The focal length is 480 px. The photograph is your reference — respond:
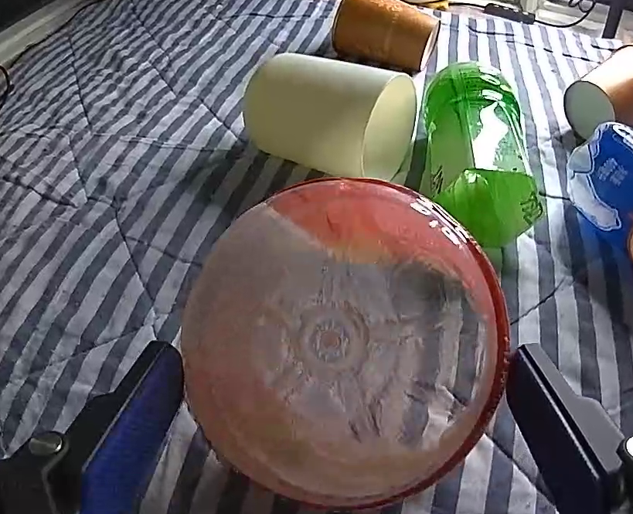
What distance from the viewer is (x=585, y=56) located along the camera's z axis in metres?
0.44

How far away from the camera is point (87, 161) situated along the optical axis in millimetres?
342

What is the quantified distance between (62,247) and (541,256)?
29.6 centimetres

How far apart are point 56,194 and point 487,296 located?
0.32m

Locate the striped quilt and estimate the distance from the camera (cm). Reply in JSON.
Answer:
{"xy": [47, 116], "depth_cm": 40.1}

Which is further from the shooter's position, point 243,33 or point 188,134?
point 243,33

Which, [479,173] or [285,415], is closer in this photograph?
[285,415]

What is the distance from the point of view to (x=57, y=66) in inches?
19.06

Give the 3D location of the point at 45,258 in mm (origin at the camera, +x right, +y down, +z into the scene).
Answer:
(-174, 4, 273)

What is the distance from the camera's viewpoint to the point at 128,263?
26.9cm

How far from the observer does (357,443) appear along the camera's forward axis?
97mm

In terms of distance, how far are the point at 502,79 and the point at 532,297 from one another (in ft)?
0.48

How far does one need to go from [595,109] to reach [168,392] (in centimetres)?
34.8

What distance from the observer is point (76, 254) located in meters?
0.27

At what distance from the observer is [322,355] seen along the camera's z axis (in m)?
0.10

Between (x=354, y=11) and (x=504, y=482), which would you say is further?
(x=354, y=11)

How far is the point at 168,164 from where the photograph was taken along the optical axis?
0.33 meters

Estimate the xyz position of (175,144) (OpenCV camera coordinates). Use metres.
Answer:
(-0.109, -0.085, 0.349)

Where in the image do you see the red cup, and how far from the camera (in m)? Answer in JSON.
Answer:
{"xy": [345, 348], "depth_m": 0.102}
